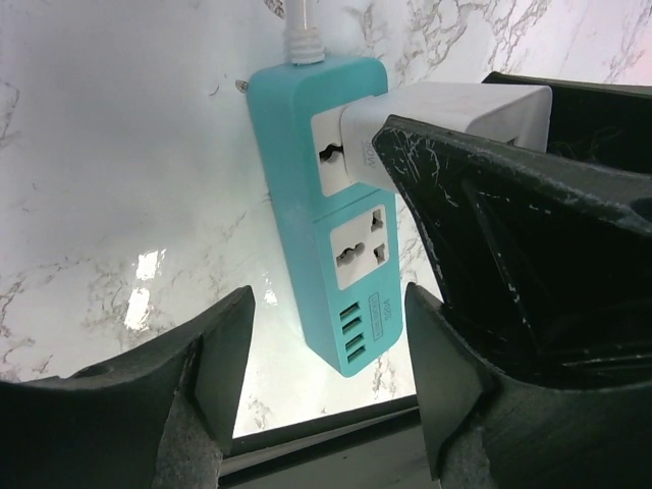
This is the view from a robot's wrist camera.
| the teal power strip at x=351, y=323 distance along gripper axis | 2.0 centimetres |
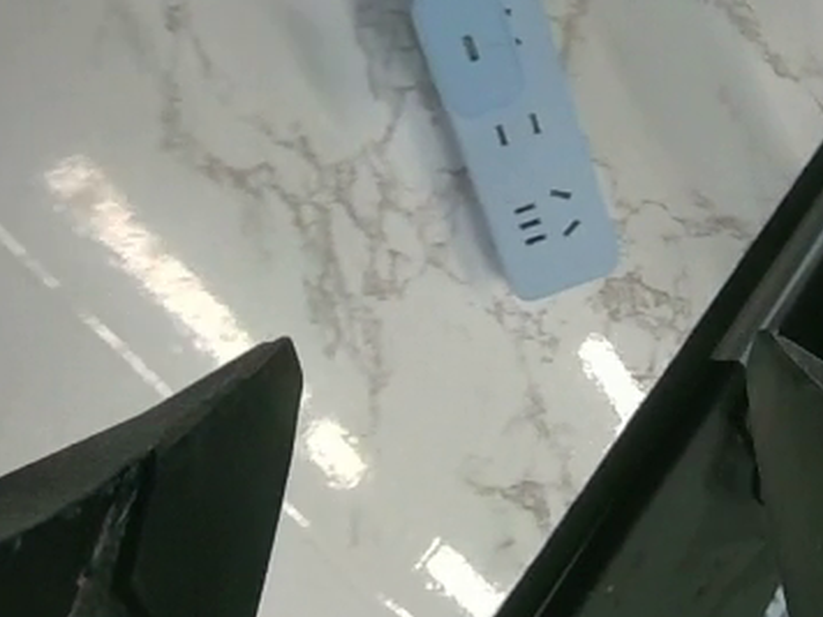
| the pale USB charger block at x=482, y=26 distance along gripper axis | 17.2 centimetres |
